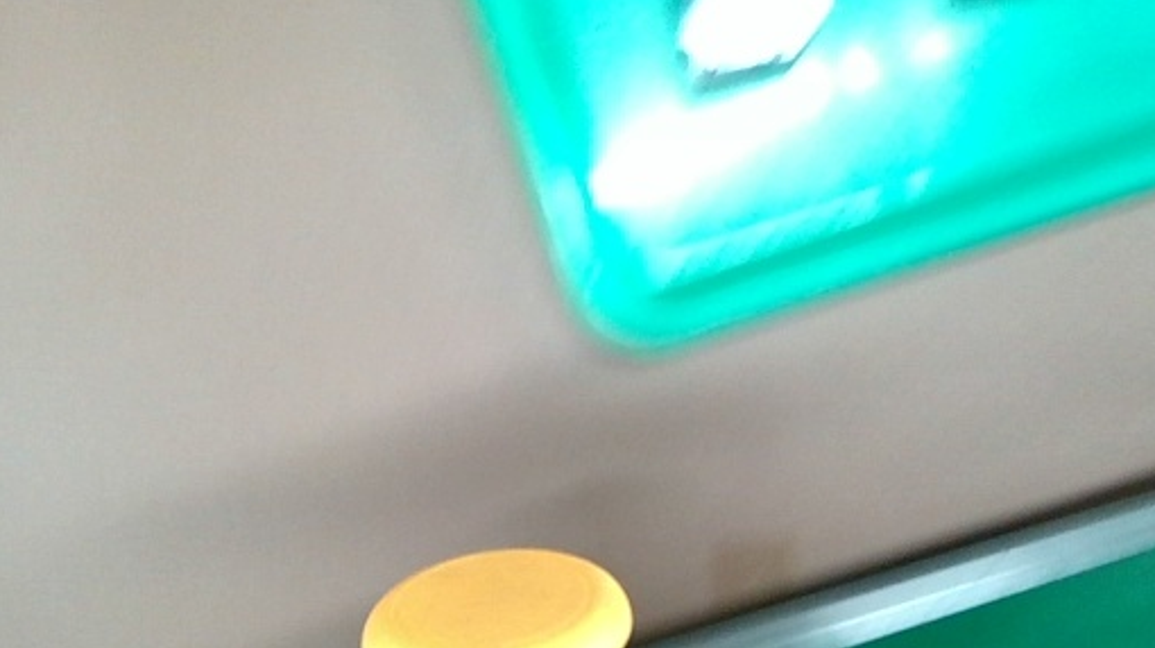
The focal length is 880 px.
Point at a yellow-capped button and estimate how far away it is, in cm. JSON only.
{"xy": [488, 635], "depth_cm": 13.2}
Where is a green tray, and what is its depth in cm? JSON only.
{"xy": [954, 114], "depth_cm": 28.2}
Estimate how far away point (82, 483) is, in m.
0.317
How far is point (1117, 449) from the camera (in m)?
0.297
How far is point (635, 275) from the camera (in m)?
0.288
